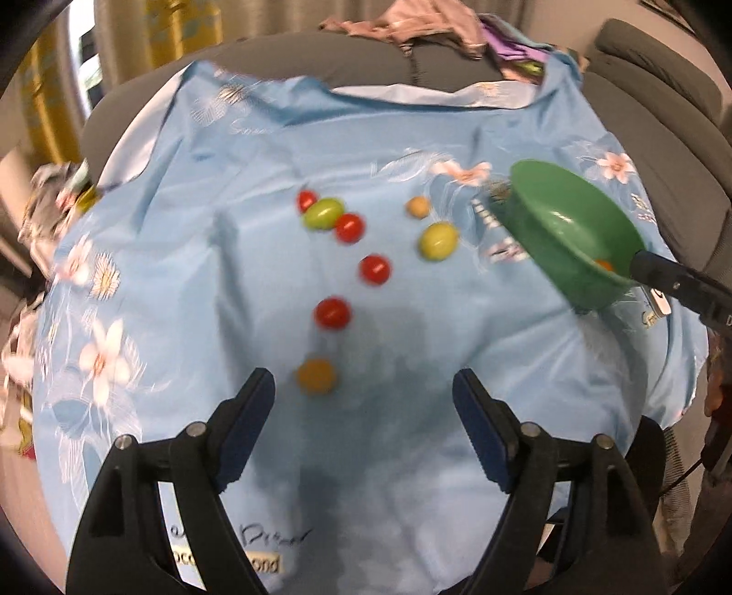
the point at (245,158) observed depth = 35.1 cm
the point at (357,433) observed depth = 17.4 cm
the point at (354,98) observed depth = 46.5 cm
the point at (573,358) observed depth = 18.7 cm
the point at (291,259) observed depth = 26.4 cm
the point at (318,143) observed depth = 40.1 cm
